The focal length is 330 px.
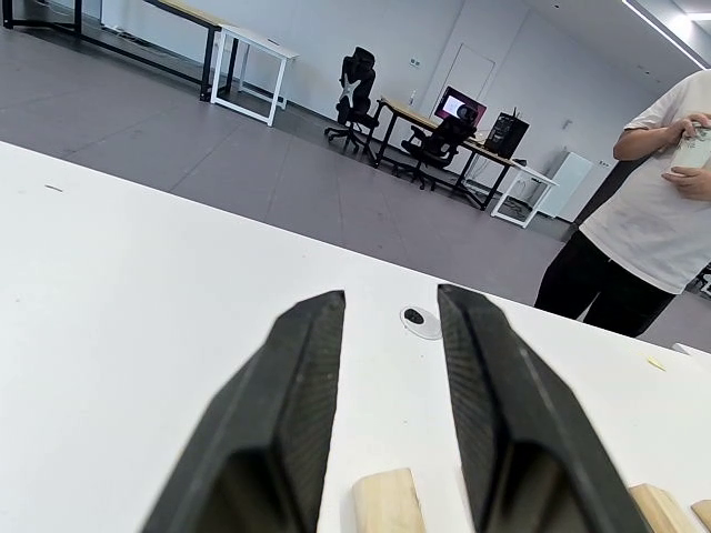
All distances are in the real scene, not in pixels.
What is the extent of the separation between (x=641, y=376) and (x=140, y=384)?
747mm

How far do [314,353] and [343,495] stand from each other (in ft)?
0.67

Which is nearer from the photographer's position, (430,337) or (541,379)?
(541,379)

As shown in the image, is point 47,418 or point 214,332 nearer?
point 47,418

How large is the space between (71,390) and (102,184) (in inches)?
11.26

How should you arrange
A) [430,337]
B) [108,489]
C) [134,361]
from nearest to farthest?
[108,489] → [134,361] → [430,337]

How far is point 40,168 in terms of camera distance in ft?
1.21

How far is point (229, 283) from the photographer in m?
0.35

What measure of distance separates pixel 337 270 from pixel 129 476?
309 millimetres

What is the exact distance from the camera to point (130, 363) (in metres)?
0.24

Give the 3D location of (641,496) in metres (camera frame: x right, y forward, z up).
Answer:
(0.229, 0.287, -0.185)

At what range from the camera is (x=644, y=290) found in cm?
99.1

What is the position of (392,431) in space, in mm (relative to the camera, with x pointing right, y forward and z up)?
(14, 283, -125)

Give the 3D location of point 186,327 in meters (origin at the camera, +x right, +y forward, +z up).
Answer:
(-0.160, 0.283, -0.037)

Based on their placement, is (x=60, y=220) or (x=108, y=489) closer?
(x=108, y=489)

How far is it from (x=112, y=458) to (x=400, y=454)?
189 millimetres

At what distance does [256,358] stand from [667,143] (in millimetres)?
1266

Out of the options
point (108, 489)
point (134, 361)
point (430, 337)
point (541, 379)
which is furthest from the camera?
point (430, 337)

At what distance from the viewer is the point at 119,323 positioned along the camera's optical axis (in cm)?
26.0

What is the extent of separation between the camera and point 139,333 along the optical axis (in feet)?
0.85

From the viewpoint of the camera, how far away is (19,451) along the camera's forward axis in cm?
17.3

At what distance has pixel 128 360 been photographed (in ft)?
0.79

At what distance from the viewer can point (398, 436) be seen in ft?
0.92
